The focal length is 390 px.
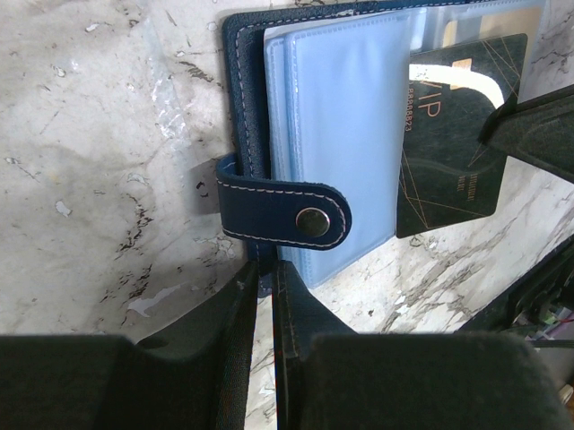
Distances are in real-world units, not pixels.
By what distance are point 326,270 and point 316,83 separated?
74 millimetres

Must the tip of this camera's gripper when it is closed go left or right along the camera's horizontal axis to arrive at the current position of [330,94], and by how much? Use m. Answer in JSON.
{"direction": "right", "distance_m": 0.022}

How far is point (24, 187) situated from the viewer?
3.84 inches

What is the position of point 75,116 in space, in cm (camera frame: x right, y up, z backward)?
(-5.3, 2.5, -9.8)

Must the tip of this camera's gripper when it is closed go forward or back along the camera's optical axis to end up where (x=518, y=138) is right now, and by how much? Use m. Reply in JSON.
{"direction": "forward", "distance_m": 0.019}

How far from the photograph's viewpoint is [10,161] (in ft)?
0.31

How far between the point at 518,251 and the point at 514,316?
80 millimetres

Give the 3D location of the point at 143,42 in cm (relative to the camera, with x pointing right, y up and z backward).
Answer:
(-3.7, 4.4, -10.0)

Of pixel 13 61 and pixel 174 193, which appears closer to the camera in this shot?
pixel 13 61

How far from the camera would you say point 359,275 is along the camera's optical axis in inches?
7.76

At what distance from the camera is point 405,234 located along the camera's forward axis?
186 mm

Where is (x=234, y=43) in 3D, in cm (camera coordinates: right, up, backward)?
(-1.5, 4.8, -10.9)

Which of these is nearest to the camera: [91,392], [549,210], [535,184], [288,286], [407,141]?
[91,392]

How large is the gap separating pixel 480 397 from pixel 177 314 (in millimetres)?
127

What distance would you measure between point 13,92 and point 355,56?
0.314 ft

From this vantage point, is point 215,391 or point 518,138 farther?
point 518,138

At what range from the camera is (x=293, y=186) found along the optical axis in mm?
108

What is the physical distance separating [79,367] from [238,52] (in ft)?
0.32

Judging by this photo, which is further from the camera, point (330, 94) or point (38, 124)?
point (330, 94)

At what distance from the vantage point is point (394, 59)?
0.448 ft

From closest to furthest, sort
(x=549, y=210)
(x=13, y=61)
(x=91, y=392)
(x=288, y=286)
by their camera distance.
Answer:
(x=91, y=392), (x=13, y=61), (x=288, y=286), (x=549, y=210)

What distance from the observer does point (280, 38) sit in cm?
10.9

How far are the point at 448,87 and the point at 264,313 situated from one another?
0.395ft

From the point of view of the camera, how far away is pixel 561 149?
163 mm

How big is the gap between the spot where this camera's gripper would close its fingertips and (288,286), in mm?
38

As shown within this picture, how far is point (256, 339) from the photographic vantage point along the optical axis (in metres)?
0.17

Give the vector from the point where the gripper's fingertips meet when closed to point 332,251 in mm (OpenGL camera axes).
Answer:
(26, 6, -8)
